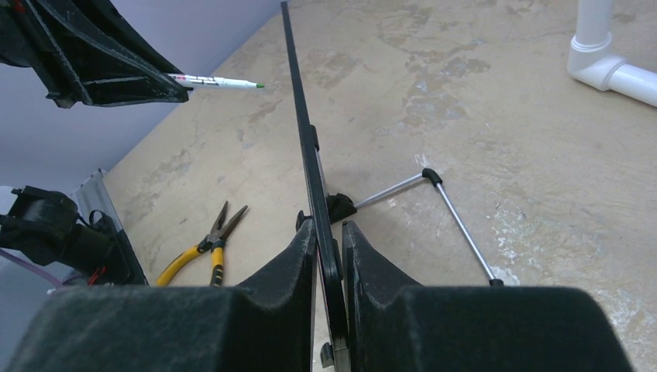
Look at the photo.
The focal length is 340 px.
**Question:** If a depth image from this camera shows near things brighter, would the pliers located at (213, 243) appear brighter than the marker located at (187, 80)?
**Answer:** no

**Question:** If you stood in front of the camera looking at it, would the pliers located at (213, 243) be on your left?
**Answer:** no

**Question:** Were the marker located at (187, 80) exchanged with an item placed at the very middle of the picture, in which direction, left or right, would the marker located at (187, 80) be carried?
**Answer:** right

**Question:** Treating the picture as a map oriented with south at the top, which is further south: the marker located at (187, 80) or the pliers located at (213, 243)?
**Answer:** the marker

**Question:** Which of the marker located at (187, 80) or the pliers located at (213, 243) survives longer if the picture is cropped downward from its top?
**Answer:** the pliers

